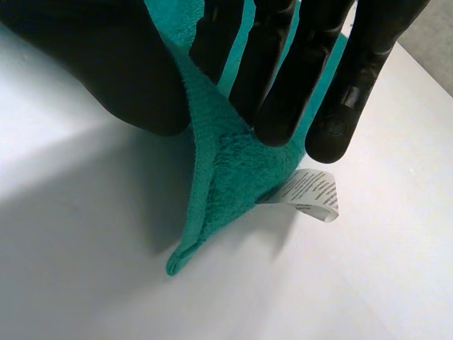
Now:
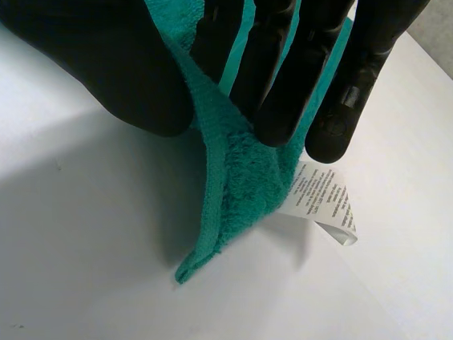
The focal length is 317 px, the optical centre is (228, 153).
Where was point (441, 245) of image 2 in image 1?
[440, 262]
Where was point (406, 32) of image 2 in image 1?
[401, 46]
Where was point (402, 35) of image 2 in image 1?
[397, 49]
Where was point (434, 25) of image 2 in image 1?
[428, 39]
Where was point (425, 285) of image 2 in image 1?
[426, 303]
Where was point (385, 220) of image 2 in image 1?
[385, 239]
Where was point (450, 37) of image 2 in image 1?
[443, 50]
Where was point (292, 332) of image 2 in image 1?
out of view
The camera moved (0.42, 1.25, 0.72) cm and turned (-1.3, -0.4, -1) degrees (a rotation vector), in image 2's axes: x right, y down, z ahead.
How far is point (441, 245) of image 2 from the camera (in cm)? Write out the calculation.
In image 1: (440, 262)
Lens distortion: small
With the camera's turn undone = (440, 262) rotated by (1.3, 0.4, 1) degrees = (440, 258)
Disparity in y = 258 - 245 = 13 px
Pixels from centre = 258 - 153 = 105 px
Depth = (focal length × move down - pixels from centre × move ahead) / disparity = (317 × 1.25 - 105 × 0.72) / 13 = (396.25 - 75.6) / 13 = 320.65 / 13 = 24.7 cm
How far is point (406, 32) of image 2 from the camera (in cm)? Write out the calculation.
In image 1: (401, 46)
Lens distortion: small
With the camera's turn undone = (401, 46) rotated by (1.3, 0.4, 1) degrees = (407, 41)
Disparity in y = 41 - 32 = 9 px, too small to triangulate
Estimated depth ≈ 58.6 cm
